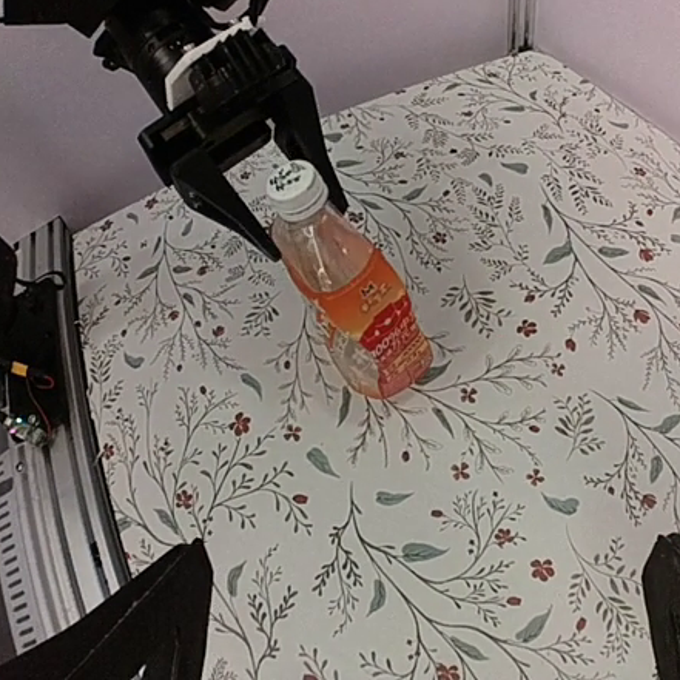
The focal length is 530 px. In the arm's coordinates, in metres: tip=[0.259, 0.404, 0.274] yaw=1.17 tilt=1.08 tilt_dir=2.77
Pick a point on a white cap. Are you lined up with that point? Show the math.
White cap: pixel (296, 187)
Going straight down, the gripper lands at: (451, 623)
Gap right in the image ≈ -0.066 m
Gap up in the image ≈ 0.195 m
Image right, in the arm's axes = (cos(yaw), sin(yaw)) = (cos(1.17), sin(1.17)) = (0.390, 0.921)
Image up, in the arm's axes = (-sin(yaw), cos(yaw)) = (-0.921, 0.390)
Move = gap right * image right + gap up * image up = -0.066 * (0.390, 0.921) + 0.195 * (-0.921, 0.390) = (-0.205, 0.015) m
Goal = tip + move = (0.259, 0.404) + (-0.205, 0.015) = (0.054, 0.419) m
Length of the move = sqrt((-0.205)^2 + 0.015^2) = 0.206 m
Lined up (within 0.02 m)? 0.206 >= 0.02, so no
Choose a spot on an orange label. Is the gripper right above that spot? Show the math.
Orange label: pixel (372, 310)
Going straight down, the gripper lands at: (451, 623)
Gap right in the image ≈ -0.036 m
Gap up in the image ≈ 0.167 m
Image right, in the arm's axes = (cos(yaw), sin(yaw)) = (cos(1.17), sin(1.17)) = (0.390, 0.921)
Image up, in the arm's axes = (-sin(yaw), cos(yaw)) = (-0.921, 0.390)
Move = gap right * image right + gap up * image up = -0.036 * (0.390, 0.921) + 0.167 * (-0.921, 0.390) = (-0.168, 0.032) m
Goal = tip + move = (0.259, 0.404) + (-0.168, 0.032) = (0.091, 0.436) m
Length of the move = sqrt((-0.168)^2 + 0.032^2) = 0.171 m
Lined up (within 0.02 m)? 0.171 >= 0.02, so no
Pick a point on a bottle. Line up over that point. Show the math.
Bottle: pixel (378, 344)
Going straight down, the gripper lands at: (451, 623)
Gap right in the image ≈ -0.036 m
Gap up in the image ≈ 0.163 m
Image right, in the arm's axes = (cos(yaw), sin(yaw)) = (cos(1.17), sin(1.17)) = (0.390, 0.921)
Image up, in the arm's axes = (-sin(yaw), cos(yaw)) = (-0.921, 0.390)
Move = gap right * image right + gap up * image up = -0.036 * (0.390, 0.921) + 0.163 * (-0.921, 0.390) = (-0.164, 0.030) m
Goal = tip + move = (0.259, 0.404) + (-0.164, 0.030) = (0.095, 0.434) m
Length of the move = sqrt((-0.164)^2 + 0.030^2) = 0.167 m
Lined up before moving (within 0.02 m)? 0.167 >= 0.02, so no
